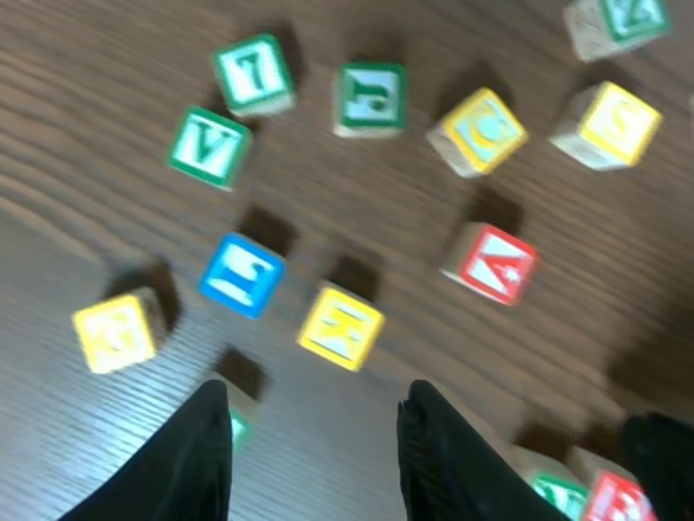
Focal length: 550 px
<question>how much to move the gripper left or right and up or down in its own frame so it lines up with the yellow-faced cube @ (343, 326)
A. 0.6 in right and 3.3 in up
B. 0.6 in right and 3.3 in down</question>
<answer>B</answer>
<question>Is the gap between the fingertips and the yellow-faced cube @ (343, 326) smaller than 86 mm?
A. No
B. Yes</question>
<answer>A</answer>
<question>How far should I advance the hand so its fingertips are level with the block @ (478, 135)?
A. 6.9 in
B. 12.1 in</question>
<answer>A</answer>
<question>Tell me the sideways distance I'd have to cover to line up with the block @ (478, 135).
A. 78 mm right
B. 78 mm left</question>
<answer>A</answer>
